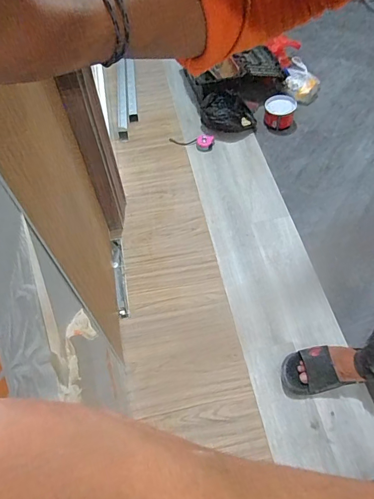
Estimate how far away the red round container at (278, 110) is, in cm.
152.8
